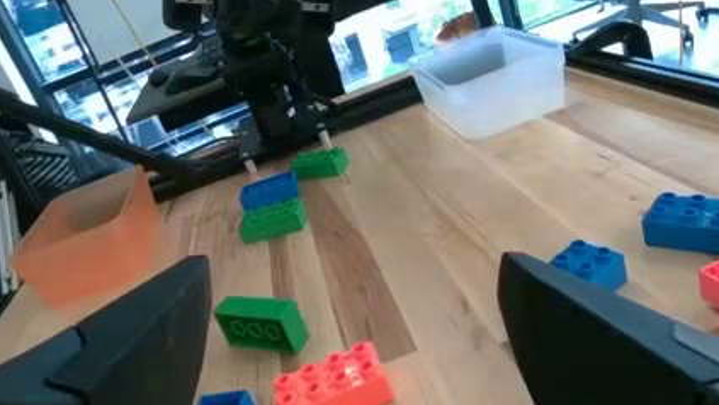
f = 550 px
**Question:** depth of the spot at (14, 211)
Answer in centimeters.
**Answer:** 69.0

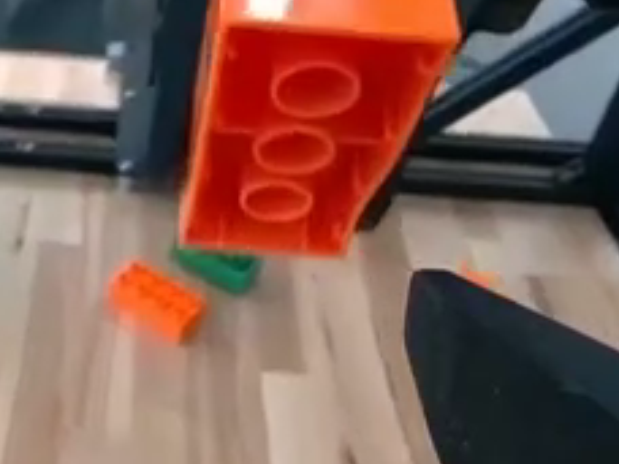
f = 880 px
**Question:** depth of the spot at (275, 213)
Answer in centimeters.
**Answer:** 14.5

